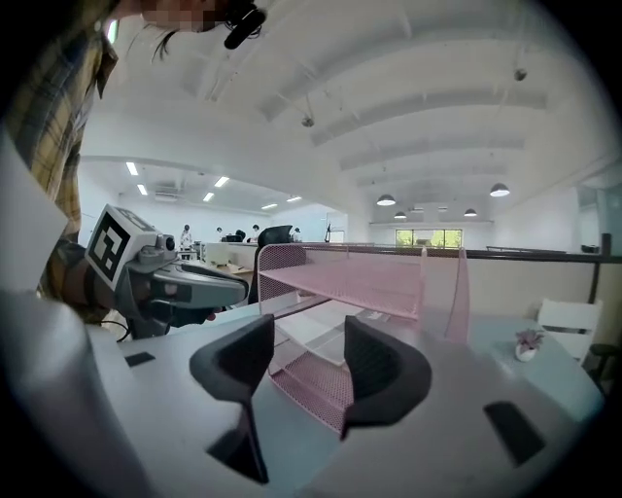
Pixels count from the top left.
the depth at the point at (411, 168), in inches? Looks like 141.9 in.
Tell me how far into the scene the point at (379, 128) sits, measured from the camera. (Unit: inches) Close to 106.9 in.
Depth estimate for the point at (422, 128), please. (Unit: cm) Approximately 233.1 cm.
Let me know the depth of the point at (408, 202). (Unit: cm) The depth is 507.5 cm.
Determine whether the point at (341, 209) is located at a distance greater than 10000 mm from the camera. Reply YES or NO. NO
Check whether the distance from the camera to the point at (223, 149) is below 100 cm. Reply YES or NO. NO
